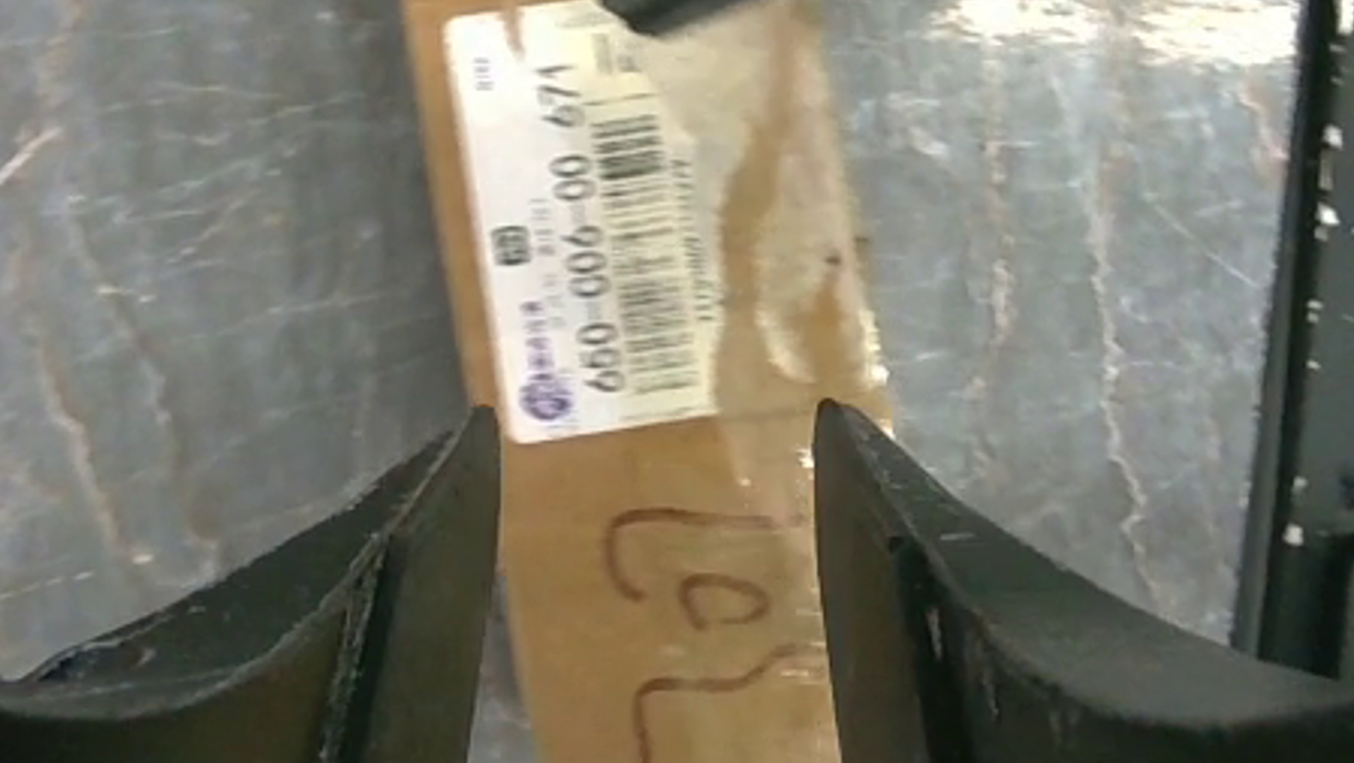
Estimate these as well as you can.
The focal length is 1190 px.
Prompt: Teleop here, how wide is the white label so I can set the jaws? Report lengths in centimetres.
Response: 3.8 centimetres

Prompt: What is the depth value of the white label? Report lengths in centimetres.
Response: 20.5 centimetres

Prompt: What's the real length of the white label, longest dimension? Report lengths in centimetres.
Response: 7.4 centimetres

